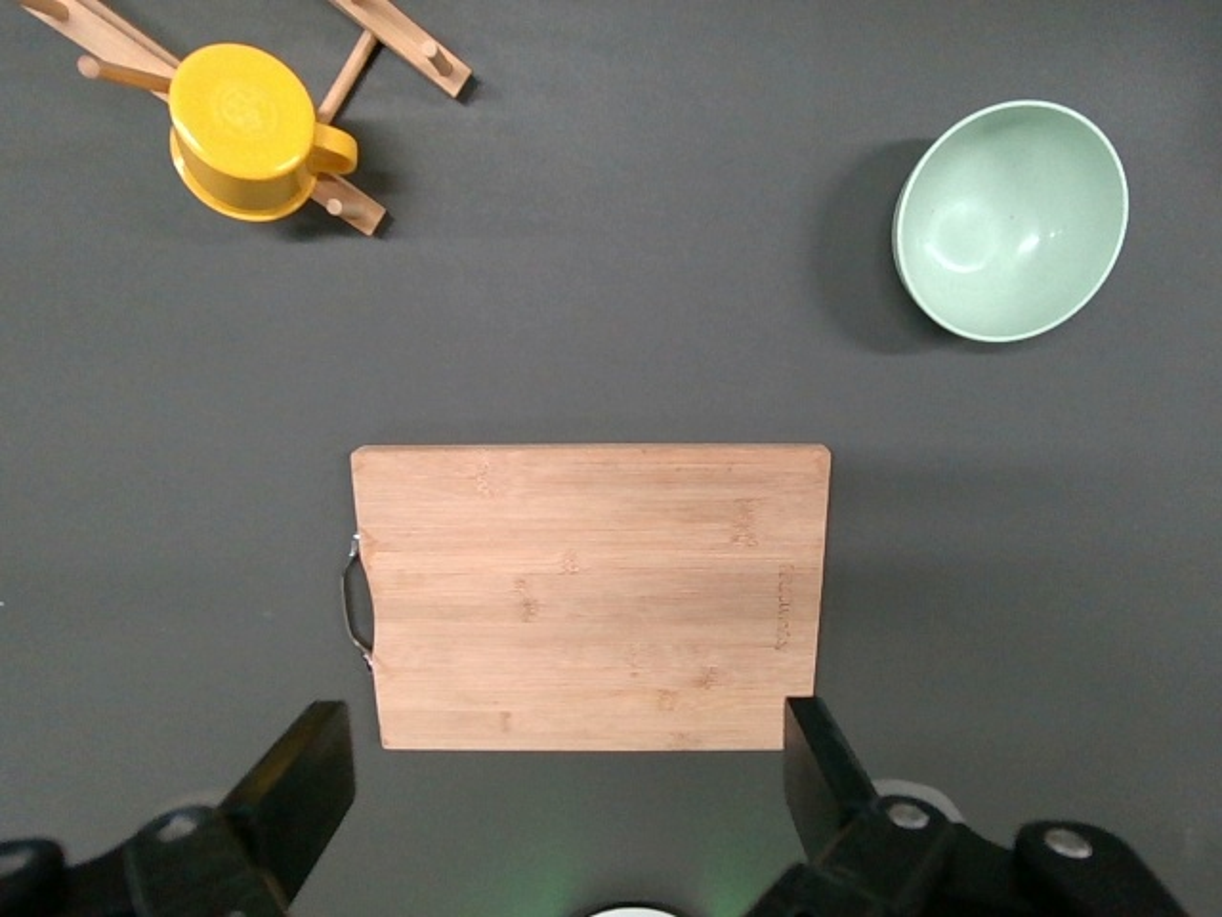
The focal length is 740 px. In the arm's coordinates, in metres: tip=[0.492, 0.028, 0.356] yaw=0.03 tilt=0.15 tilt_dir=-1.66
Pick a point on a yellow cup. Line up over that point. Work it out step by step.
Yellow cup: pixel (247, 128)
Where the gripper would land: (610, 435)
Offset right in the image ≈ -0.176 m
Offset up in the image ≈ 0.181 m
Image right, in the arm's axes = (cos(yaw), sin(yaw)) = (cos(0.03), sin(0.03)) = (1.000, 0.030)
Image up, in the arm's axes = (-sin(yaw), cos(yaw)) = (-0.030, 1.000)
Move = offset right × image right + offset up × image up = -0.176 × (1.000, 0.030) + 0.181 × (-0.030, 1.000) = (-0.181, 0.176) m
Target = tip + move = (0.492, 0.028) + (-0.181, 0.176) = (0.311, 0.204) m
Length of the move = √((-0.181)² + 0.176²) = 0.252 m
Lined up to begin with (within 0.02 m)? 0.252 ≥ 0.02, so no
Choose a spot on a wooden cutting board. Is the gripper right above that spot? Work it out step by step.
Wooden cutting board: pixel (594, 595)
Where the gripper would land: (610, 435)
Offset right in the image ≈ -0.013 m
Offset up in the image ≈ -0.116 m
Image right, in the arm's axes = (cos(yaw), sin(yaw)) = (cos(0.03), sin(0.03)) = (1.000, 0.030)
Image up, in the arm's axes = (-sin(yaw), cos(yaw)) = (-0.030, 1.000)
Move = offset right × image right + offset up × image up = -0.013 × (1.000, 0.030) + (-0.116) × (-0.030, 1.000) = (-0.010, -0.116) m
Target = tip + move = (0.492, 0.028) + (-0.010, -0.116) = (0.482, -0.088) m
Length of the move = √((-0.010)² + (-0.116)²) = 0.116 m
Lined up (within 0.02 m)? 0.116 ≥ 0.02, so no
